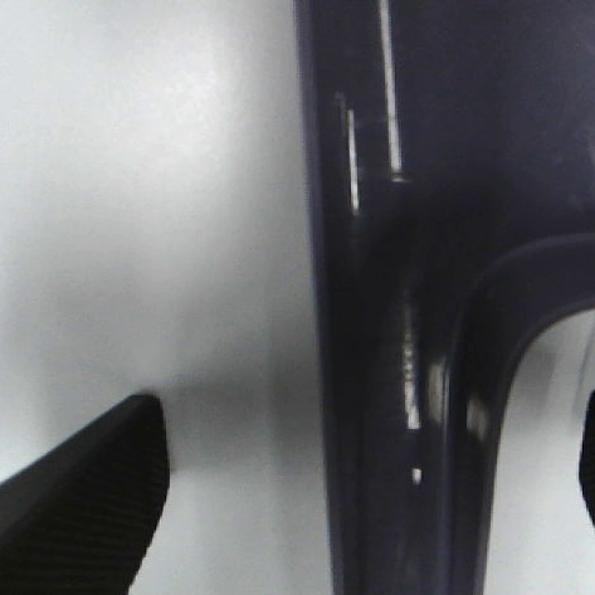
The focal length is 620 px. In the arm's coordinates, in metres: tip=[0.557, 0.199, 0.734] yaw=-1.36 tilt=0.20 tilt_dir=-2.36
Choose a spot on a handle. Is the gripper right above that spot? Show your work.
Handle: at (386, 376)
Spot straight below the gripper: (368, 416)
Error right in the image ≈ 0.004 m
Error up in the image ≈ 0.009 m
Image right, in the arm's axes = (cos(yaw), sin(yaw)) = (cos(-1.36), sin(-1.36)) = (0.209, -0.978)
Image up, in the arm's axes = (-sin(yaw), cos(yaw)) = (0.978, 0.209)
Move = error right × image right + error up × image up = 0.004 × (0.209, -0.978) + 0.009 × (0.978, 0.209) = (0.010, -0.002) m
Target = tip + move = (0.557, 0.199) + (0.010, -0.002) = (0.567, 0.197) m
Length of the move = √(0.010² + (-0.002)²) = 0.010 m
Lined up (within 0.02 m)? 0.010 < 0.02, so yes
